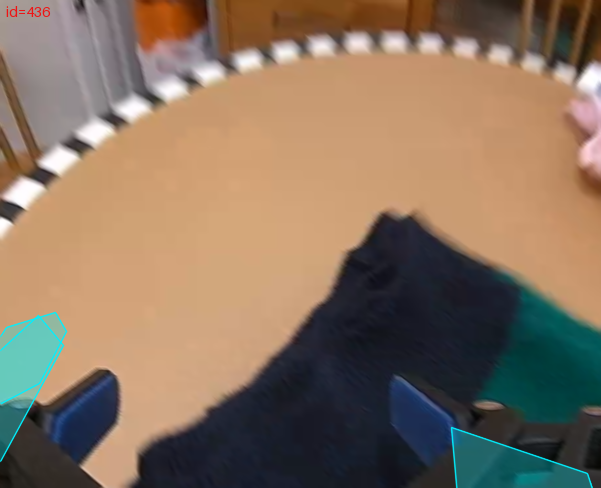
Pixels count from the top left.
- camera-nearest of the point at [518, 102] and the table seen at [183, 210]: The table seen at [183, 210].
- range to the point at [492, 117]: 45.7 centimetres.
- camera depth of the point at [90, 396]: 10.6 centimetres.
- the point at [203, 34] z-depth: 111.5 centimetres.
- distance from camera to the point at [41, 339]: 28.1 centimetres.
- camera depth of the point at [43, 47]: 95.6 centimetres.
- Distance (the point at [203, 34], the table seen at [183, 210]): 91.2 centimetres.
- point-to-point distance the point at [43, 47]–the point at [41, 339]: 94.2 centimetres.
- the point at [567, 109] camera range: 47.6 centimetres.
